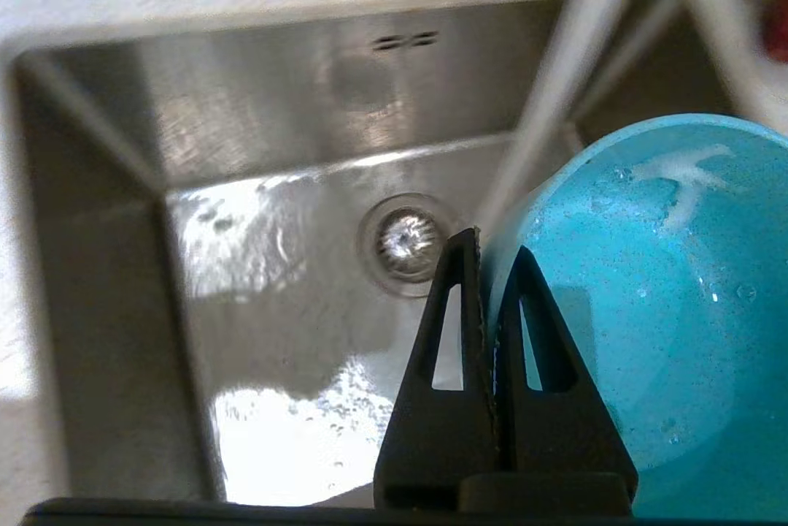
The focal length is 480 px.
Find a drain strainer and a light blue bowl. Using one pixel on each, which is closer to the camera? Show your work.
Drain strainer: at (407, 225), depth ~ 52.1 cm
Light blue bowl: at (718, 271), depth ~ 17.3 cm
Comparison: 17.3 < 52.1
Answer: light blue bowl
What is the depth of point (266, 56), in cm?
36.3
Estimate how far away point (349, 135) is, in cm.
48.6
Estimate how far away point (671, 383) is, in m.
0.172
